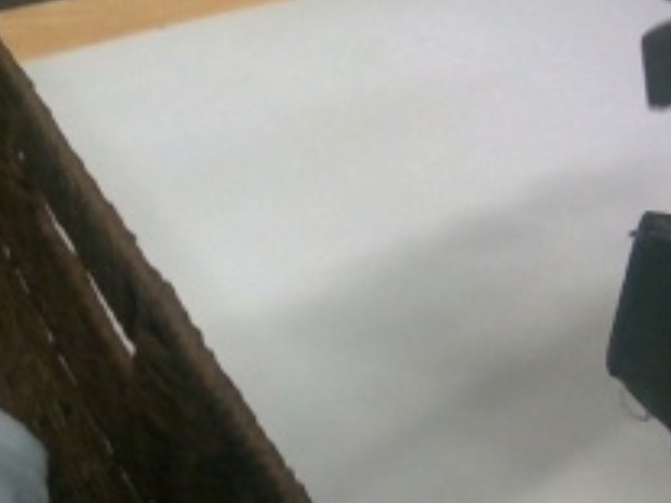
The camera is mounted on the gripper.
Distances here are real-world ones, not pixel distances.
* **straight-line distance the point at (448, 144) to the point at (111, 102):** 200 mm
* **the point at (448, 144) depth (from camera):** 431 mm
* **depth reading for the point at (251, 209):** 361 mm
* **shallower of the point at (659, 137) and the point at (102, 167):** the point at (102, 167)
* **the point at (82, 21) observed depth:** 482 mm
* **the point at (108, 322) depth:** 217 mm
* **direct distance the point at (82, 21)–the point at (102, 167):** 185 mm
